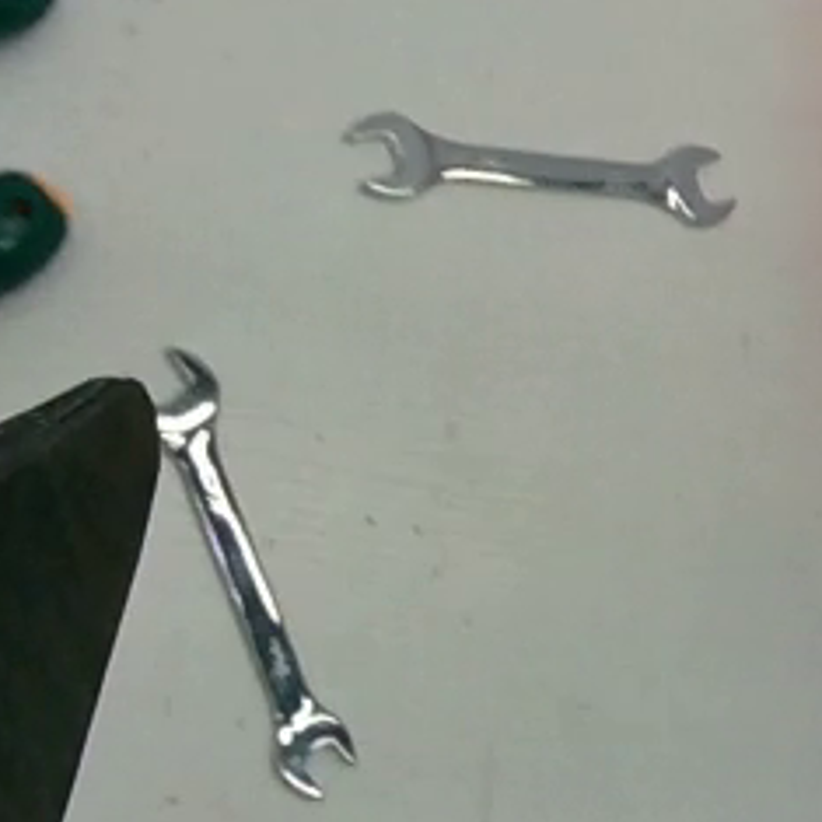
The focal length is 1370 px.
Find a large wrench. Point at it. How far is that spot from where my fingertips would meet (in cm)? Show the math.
Where the fingertips would meet: at (560, 411), depth ~ 14.9 cm
Large wrench: at (190, 417), depth ~ 44.1 cm
Forward = object depth - fingertip depth = 44.1 - 14.9 = 29.2 cm
Right of the fingertips ~ -13.1 cm
Down from the fingertips ~ 3.4 cm
Distance = sqrt(forward**2 + right**2 + down**2) = sqrt(29.2**2 + (-13.1)**2 + 3.4**2) = 32.2 cm
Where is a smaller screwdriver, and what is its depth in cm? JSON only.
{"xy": [1, 225], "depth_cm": 40.0}
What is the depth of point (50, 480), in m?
0.124
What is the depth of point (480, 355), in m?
0.505
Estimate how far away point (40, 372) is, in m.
0.422
